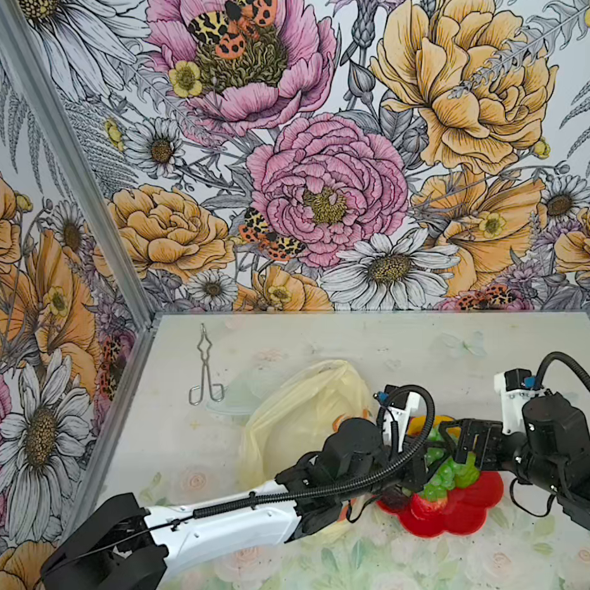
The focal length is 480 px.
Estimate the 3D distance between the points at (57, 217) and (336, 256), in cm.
57.0
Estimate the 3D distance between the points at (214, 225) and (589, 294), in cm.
94.7
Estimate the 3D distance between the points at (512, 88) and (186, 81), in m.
0.583
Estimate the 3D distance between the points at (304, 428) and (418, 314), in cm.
46.1
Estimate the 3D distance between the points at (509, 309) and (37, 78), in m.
1.116
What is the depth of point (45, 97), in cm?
84.1
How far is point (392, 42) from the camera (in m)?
0.822
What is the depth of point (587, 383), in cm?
51.0
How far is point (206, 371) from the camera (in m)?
1.119
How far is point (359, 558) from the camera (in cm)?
85.2
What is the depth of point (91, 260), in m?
1.039
